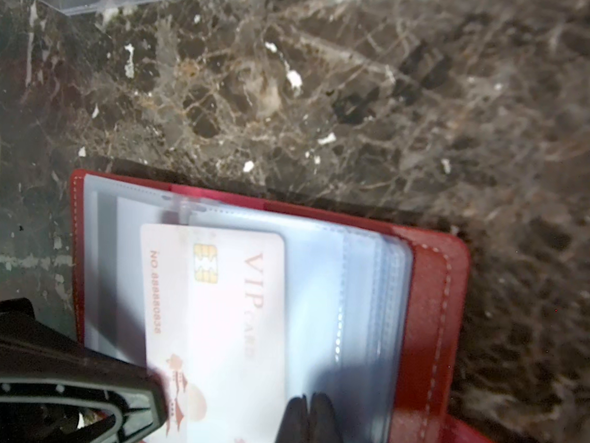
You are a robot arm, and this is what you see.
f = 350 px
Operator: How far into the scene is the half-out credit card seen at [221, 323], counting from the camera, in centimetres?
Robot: I'd estimate 11.0 cm.
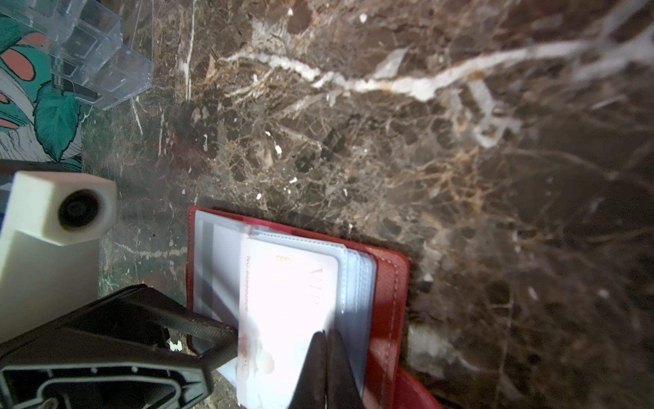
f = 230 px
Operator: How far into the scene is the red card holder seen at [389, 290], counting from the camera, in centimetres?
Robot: I'd estimate 8.4 cm.
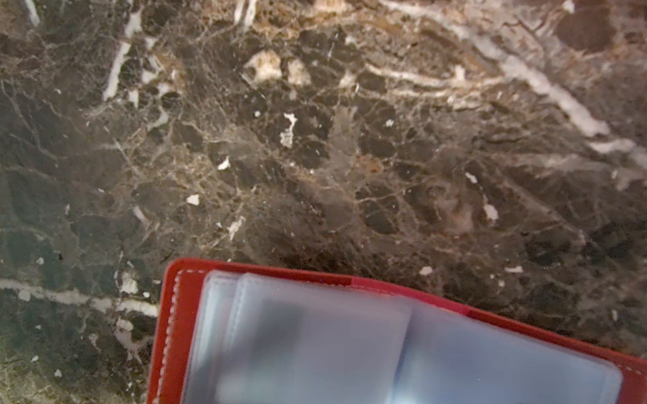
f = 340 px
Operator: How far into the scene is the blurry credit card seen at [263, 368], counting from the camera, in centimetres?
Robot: I'd estimate 9.9 cm.
